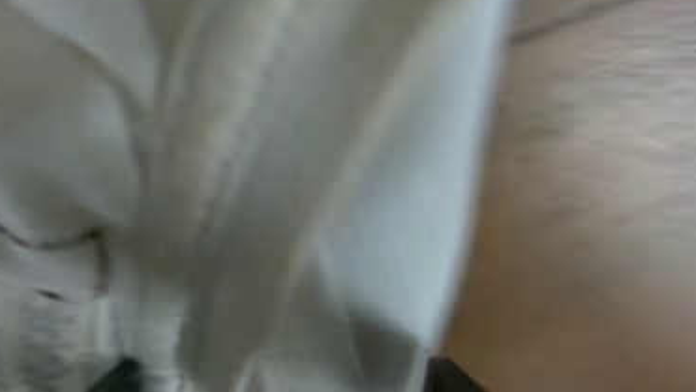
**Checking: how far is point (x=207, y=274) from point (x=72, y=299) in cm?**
It comes to 2.5 cm.

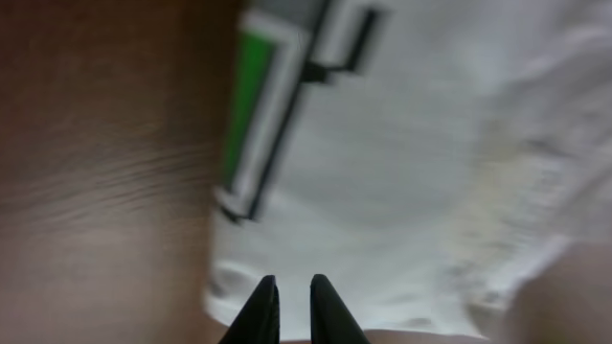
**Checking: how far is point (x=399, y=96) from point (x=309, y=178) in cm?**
It comes to 6.7 cm.

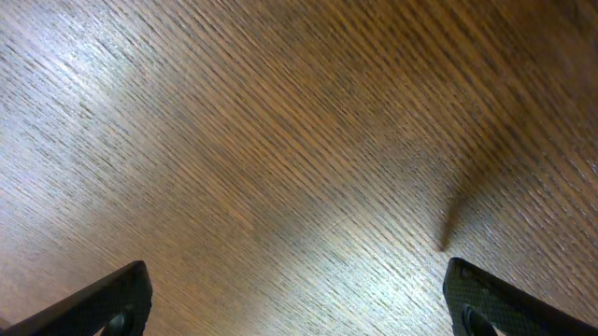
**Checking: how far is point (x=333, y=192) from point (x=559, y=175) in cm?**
It comes to 6.4 cm.

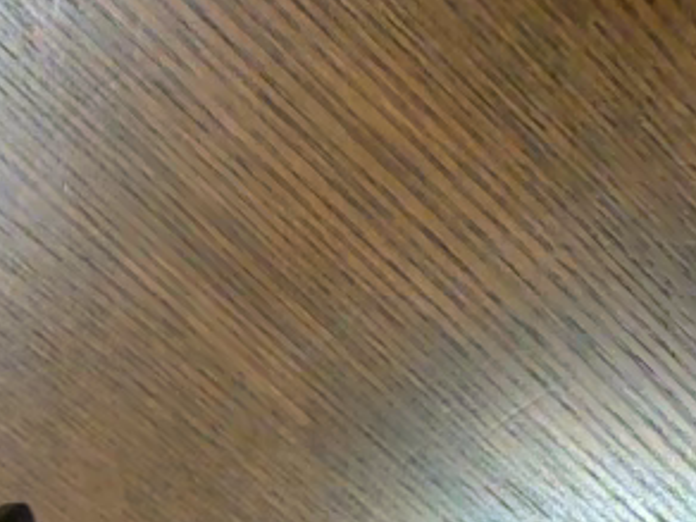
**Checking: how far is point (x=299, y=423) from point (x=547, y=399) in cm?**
It comes to 3.8 cm.

